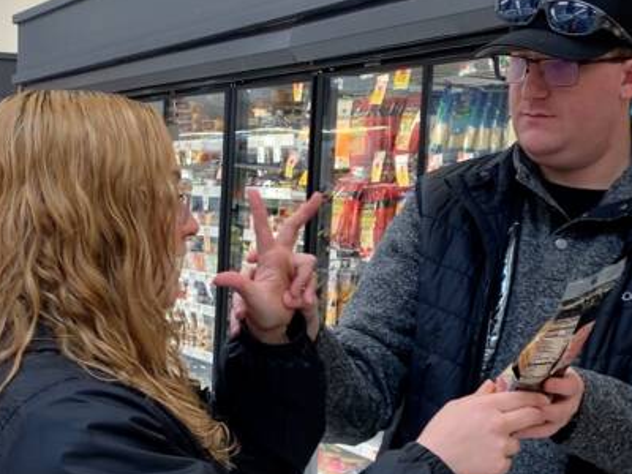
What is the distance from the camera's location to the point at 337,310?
4091 mm

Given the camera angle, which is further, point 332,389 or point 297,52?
point 297,52

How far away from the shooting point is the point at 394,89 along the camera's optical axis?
3699 millimetres

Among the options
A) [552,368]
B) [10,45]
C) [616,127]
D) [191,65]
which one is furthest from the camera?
[10,45]

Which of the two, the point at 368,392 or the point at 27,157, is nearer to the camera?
the point at 27,157

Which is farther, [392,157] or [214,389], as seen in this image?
[392,157]

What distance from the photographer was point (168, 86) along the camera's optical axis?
16.3ft

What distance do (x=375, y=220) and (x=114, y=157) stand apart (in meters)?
2.45

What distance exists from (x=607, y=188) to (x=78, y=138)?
0.72m

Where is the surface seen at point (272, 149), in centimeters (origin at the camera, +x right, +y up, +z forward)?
(-15, 31, 449)

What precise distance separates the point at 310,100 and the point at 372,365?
7.29 feet

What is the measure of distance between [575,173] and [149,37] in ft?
11.8

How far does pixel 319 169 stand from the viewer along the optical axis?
3.90 metres

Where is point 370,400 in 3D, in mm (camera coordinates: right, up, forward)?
(77, -231, 1739)

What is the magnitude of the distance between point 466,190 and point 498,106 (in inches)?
72.0

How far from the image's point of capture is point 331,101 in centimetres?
386

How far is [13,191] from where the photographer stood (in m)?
1.39

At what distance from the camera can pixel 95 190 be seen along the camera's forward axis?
4.55 feet

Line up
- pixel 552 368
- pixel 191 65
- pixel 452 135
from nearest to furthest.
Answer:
pixel 552 368 → pixel 452 135 → pixel 191 65

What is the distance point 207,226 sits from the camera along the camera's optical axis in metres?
5.58

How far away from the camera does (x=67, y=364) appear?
1301 mm

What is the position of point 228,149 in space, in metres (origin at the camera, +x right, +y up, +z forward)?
(-0.31, 0.31, 4.45)

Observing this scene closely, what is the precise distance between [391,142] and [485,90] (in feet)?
1.33
